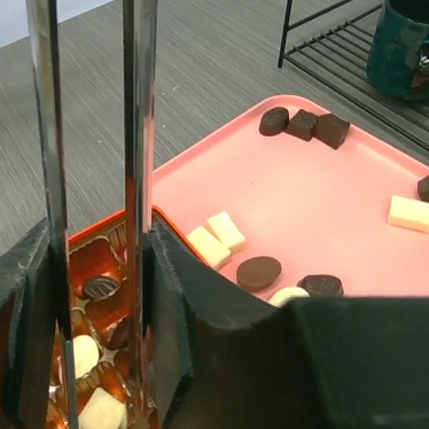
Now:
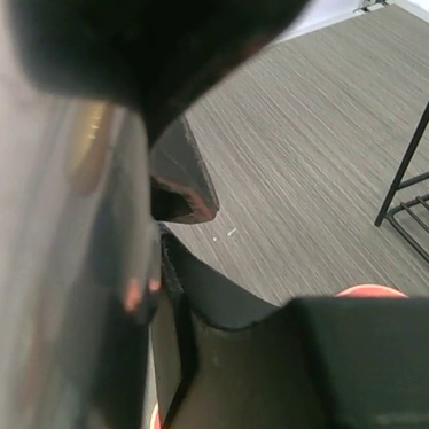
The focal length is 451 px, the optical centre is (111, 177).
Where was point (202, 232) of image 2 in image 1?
[153, 91]
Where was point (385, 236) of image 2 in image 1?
[287, 73]
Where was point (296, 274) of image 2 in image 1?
[227, 104]
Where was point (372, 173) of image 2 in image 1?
[272, 39]
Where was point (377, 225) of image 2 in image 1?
[280, 66]
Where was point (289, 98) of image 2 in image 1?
[206, 1]
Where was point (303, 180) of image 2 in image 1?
[224, 49]
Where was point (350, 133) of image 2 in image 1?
[254, 17]
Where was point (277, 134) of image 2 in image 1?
[200, 25]
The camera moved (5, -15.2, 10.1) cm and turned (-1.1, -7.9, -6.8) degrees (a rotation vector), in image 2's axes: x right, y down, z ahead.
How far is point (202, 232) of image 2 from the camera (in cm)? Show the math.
Same point in image 1: (153, 91)
Lens distortion: small
Without the rotation = (153, 91) rotated by (1.1, 7.9, 6.8) degrees = (228, 89)
Disparity in y = 89 - 232 = -143 px
Pixels from centre = 89 - 177 = -88 px
Depth = (focal length * move down - pixels from centre * move ahead) / disparity = (451 * (-15.2) - (-88) * 10.1) / (-143) = (-6855.2 - (-888.8)) / (-143) = -5966.4 / (-143) = 41.7 cm
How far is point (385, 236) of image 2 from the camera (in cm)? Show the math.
Same point in image 1: (287, 73)
Lens distortion: small
Without the rotation = (287, 73) rotated by (1.1, 7.9, 6.8) degrees = (377, 83)
Disparity in y = 83 - 236 = -153 px
Pixels from centre = 83 - 177 = -94 px
Depth = (focal length * move down - pixels from centre * move ahead) / disparity = (451 * (-15.2) - (-94) * 10.1) / (-153) = (-6855.2 - (-949.4)) / (-153) = -5905.8 / (-153) = 38.6 cm
